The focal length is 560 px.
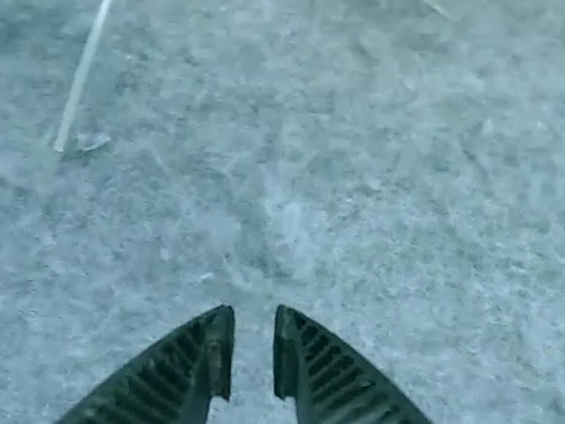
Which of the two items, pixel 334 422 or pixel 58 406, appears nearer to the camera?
pixel 334 422

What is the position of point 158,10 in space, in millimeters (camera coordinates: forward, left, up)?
(220, 49, 79)

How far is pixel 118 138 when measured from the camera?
0.22 metres

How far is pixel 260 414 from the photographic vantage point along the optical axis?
0.21 m

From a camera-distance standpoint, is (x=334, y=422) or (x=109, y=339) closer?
(x=334, y=422)

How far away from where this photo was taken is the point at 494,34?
225mm

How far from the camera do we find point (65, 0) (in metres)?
0.22

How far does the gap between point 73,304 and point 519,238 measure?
0.17m

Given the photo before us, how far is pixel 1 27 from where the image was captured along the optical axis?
0.22 m

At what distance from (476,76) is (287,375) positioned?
0.16 m

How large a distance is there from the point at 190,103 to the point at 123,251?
0.206ft

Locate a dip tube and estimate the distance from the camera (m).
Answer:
(87, 60), 0.218 m

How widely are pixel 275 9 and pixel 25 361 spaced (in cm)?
16.6

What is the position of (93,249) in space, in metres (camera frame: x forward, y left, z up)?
(0.214, 0.072, -0.015)

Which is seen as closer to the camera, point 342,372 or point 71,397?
point 342,372

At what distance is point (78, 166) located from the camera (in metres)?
0.21

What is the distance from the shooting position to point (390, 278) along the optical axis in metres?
0.22

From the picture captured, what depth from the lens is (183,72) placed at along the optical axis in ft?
0.72
